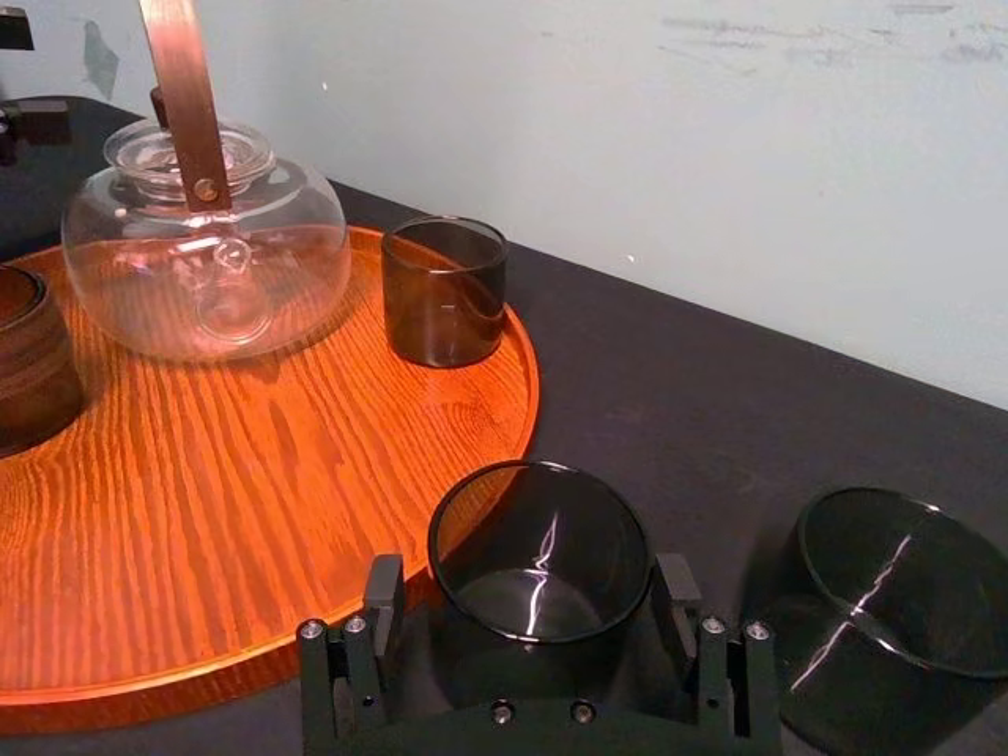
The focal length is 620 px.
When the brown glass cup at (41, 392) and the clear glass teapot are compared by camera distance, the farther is the clear glass teapot.
